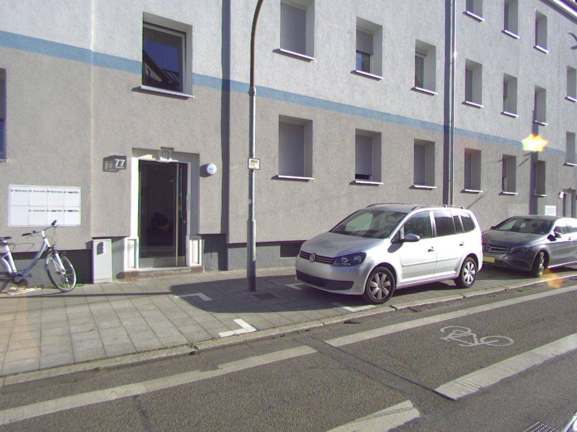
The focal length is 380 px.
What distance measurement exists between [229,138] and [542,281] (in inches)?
306

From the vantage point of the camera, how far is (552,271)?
990 centimetres

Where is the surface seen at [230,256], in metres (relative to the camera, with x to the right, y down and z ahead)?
(-1.35, 0.90, 8.87)

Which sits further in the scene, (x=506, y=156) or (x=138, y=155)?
(x=506, y=156)

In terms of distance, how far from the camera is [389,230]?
6864 millimetres

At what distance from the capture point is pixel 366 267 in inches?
244

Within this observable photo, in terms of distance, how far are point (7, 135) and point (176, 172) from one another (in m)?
3.05

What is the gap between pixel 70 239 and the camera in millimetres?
7029

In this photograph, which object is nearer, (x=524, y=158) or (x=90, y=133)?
(x=90, y=133)

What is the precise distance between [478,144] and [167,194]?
1106 cm

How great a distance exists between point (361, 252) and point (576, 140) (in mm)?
18383

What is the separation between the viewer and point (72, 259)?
650 cm

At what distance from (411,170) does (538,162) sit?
903cm

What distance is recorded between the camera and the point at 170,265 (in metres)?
8.40

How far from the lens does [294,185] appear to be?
9679 mm

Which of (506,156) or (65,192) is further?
(506,156)

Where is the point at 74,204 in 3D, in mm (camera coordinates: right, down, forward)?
(-3942, -205, 7057)

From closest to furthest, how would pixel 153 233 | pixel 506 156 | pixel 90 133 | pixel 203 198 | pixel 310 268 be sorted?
pixel 310 268 → pixel 90 133 → pixel 203 198 → pixel 153 233 → pixel 506 156

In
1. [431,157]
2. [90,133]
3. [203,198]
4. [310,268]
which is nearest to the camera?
[310,268]

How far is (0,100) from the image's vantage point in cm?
672

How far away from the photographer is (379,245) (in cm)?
636

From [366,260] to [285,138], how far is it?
4781 millimetres

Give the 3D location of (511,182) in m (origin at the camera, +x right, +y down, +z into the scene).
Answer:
(9.18, -1.32, 15.71)
